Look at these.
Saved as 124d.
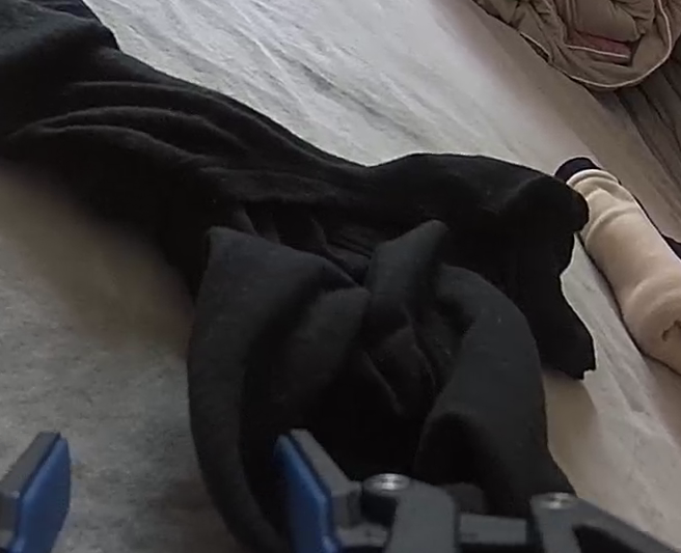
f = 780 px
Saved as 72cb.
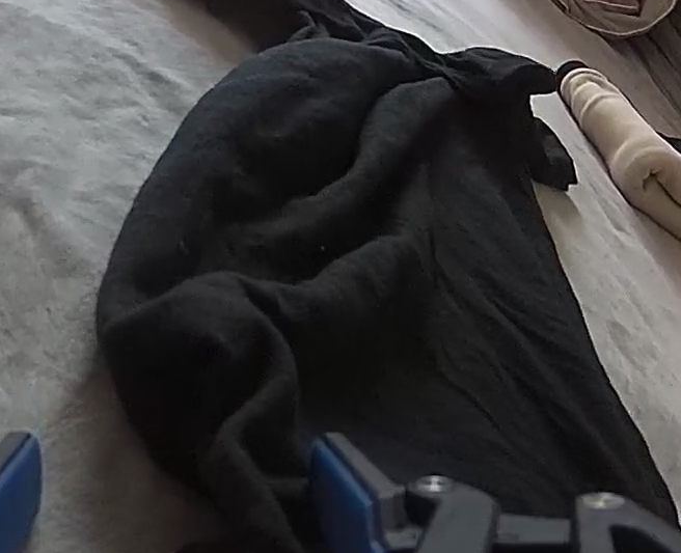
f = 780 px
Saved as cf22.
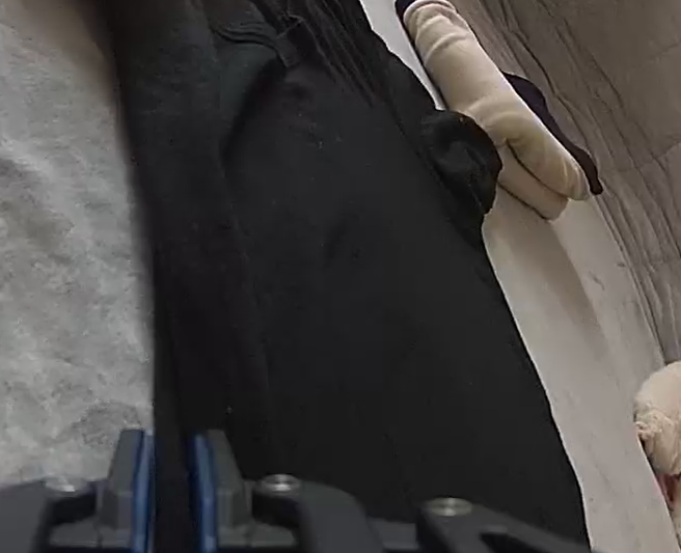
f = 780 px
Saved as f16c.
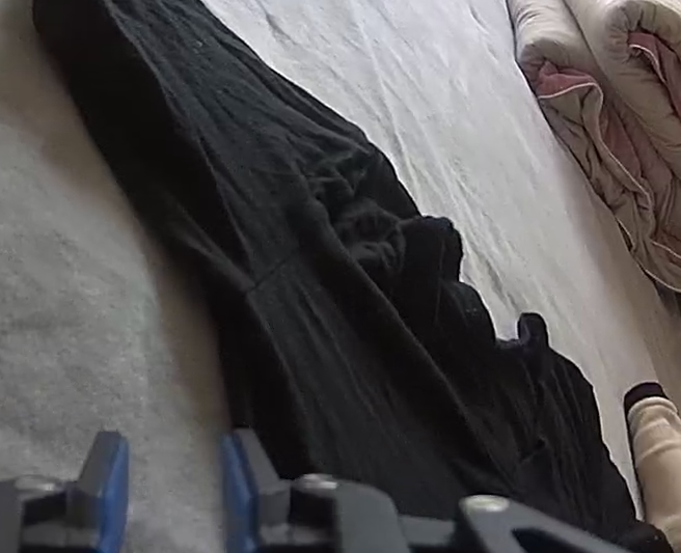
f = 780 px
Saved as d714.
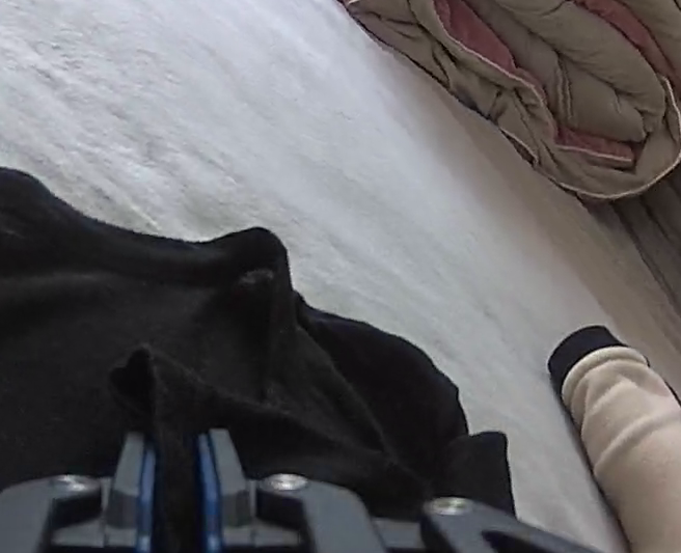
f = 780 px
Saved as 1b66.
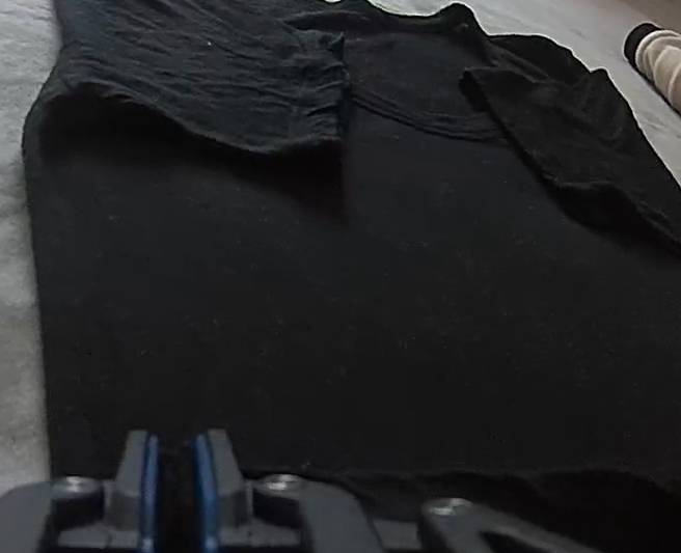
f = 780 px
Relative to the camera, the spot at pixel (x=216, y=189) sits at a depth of 24.9 cm.
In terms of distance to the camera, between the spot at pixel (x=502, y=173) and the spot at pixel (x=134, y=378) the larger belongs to the spot at pixel (x=502, y=173).
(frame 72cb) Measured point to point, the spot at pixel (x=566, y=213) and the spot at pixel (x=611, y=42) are 85.9 cm apart.
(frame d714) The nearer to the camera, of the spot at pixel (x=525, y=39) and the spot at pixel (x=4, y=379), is the spot at pixel (x=4, y=379).
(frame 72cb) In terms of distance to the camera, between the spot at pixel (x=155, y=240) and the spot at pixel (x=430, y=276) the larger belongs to the spot at pixel (x=430, y=276).
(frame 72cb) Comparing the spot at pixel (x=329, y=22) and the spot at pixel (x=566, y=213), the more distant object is the spot at pixel (x=566, y=213).
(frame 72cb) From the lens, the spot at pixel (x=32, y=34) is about 26.2 cm away.
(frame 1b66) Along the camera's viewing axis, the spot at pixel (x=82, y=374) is 17.5 cm out.
